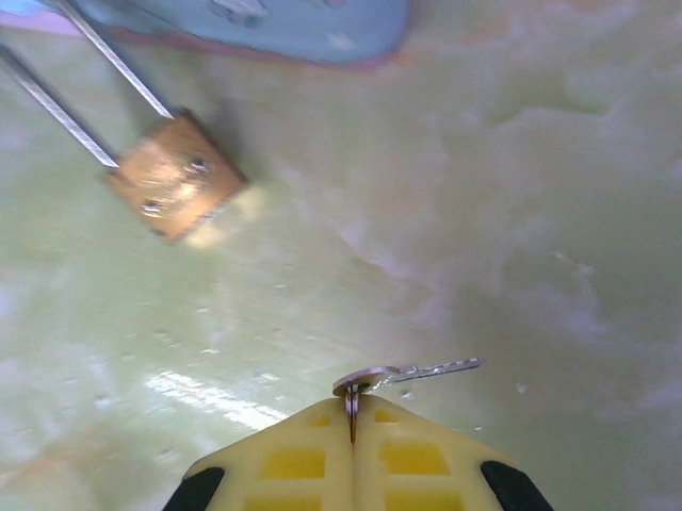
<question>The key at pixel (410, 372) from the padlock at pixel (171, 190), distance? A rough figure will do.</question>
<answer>80mm</answer>
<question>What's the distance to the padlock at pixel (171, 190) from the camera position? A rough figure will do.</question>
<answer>110mm</answer>
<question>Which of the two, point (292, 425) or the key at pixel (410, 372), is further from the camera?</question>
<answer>The key at pixel (410, 372)</answer>
